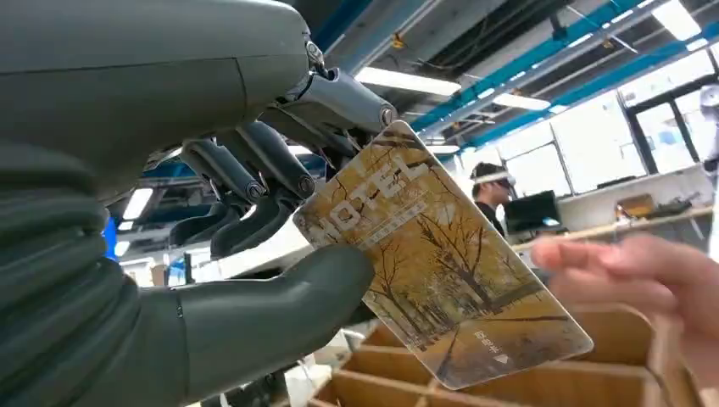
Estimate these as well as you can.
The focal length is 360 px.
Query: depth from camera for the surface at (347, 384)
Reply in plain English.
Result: It's 0.230 meters away.
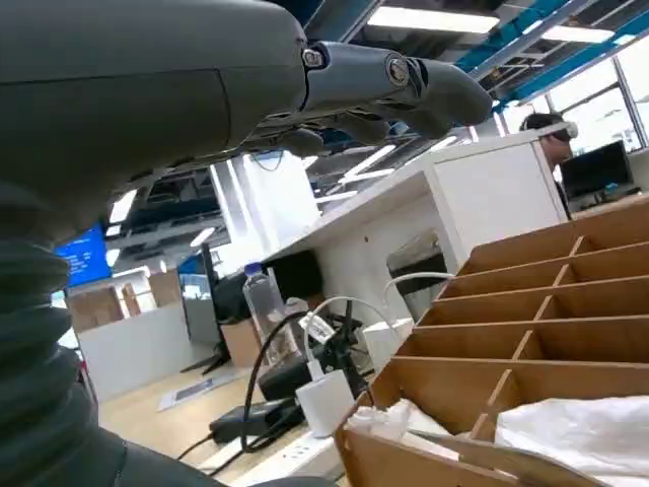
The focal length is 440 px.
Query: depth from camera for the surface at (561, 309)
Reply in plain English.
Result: It's 0.206 meters away.
